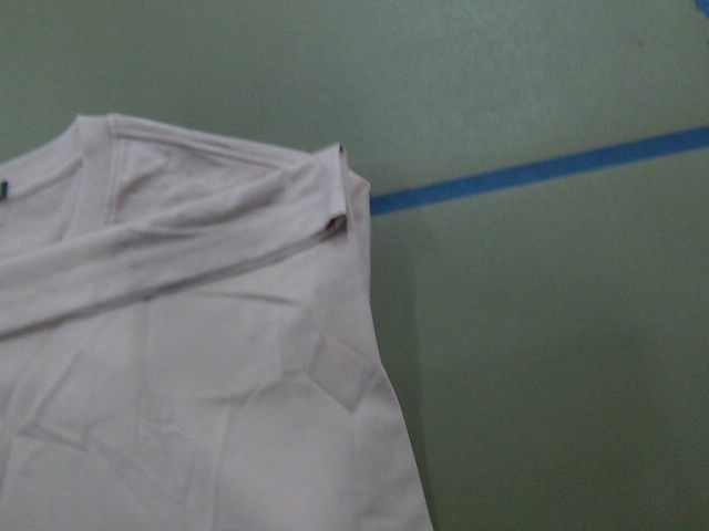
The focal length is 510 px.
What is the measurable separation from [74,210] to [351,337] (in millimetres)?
164

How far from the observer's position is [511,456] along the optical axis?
223 mm

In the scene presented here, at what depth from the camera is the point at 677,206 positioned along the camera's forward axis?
8.99 inches

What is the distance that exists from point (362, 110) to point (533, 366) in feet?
0.486

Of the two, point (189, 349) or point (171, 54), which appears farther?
point (171, 54)

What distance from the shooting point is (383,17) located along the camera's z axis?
266mm

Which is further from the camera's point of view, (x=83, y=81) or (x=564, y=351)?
(x=83, y=81)

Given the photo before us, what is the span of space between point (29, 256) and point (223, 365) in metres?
0.125

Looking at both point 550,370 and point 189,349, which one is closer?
point 550,370

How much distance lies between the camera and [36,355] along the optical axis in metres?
0.262

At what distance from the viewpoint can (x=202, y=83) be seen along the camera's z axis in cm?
27.6

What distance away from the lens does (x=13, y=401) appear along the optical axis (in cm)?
26.0

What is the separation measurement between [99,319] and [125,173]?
77 millimetres

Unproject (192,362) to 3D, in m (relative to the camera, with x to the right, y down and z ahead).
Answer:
(-0.079, 0.048, 0.248)

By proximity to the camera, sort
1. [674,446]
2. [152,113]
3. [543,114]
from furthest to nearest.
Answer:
[152,113] > [543,114] > [674,446]

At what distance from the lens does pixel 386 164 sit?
252 mm

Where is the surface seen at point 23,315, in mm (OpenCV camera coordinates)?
(-174, 27, 267)

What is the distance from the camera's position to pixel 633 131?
9.31 inches

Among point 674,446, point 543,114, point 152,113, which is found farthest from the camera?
point 152,113

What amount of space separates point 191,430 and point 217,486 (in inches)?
1.11

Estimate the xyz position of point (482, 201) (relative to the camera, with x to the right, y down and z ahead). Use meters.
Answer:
(0.060, -0.029, 0.242)

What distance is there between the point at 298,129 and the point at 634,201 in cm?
16.4

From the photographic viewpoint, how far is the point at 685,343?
219 millimetres
